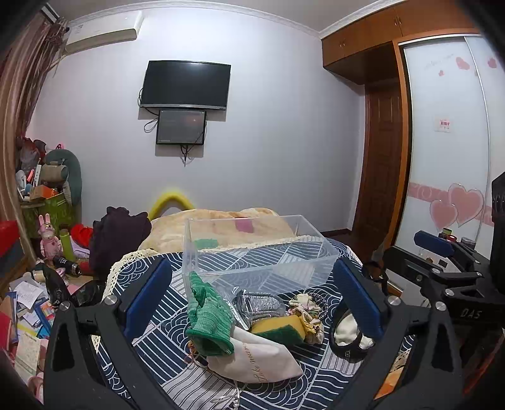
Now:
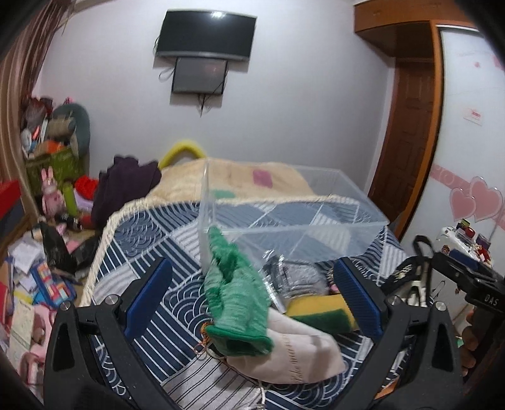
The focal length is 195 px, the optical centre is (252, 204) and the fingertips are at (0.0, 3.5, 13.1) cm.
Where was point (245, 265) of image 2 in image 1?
[212, 295]
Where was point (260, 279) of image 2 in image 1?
[226, 306]
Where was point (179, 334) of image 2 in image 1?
[173, 350]
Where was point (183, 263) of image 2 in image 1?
[174, 300]
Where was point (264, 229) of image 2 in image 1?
[237, 271]
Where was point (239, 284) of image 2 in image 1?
[208, 307]
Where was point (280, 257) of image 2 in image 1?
[244, 291]
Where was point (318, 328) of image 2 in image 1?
[274, 340]
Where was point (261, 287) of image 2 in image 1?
[227, 310]
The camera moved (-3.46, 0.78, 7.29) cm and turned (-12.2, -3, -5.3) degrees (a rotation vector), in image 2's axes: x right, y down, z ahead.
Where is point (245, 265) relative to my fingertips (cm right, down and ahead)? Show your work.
Same point in image 1: (212, 295)
Lens distortion: too large to triangulate
Estimated depth ~ 13.6 cm
Right of the camera = (x - centre x) * depth / focal length = (245 - 252) * 13.6 / 195 = -0.5 cm
Down from the camera = (y - centre y) * depth / focal length = (265 - 204) * 13.6 / 195 = 4.3 cm
From the fingertips = (right, down, depth) - fingertips = (-0.5, 4.3, 13.6) - (0.0, 3.5, 13.1) = (-0.5, 0.8, 0.5) cm
If I closed now, would that point be between the fingertips? maybe
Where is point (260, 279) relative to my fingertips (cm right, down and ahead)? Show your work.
Same point in image 1: (226, 306)
Lens distortion: too large to triangulate
Estimated depth ~ 14.9 cm
Right of the camera ~ 0.6 cm
Down from the camera ~ 6.1 cm
From the fingertips = (right, down, depth) - fingertips = (0.6, 6.1, 14.9) - (0.0, 3.5, 13.1) = (0.6, 2.6, 1.8) cm
If I closed now, would that point be between the fingertips? no
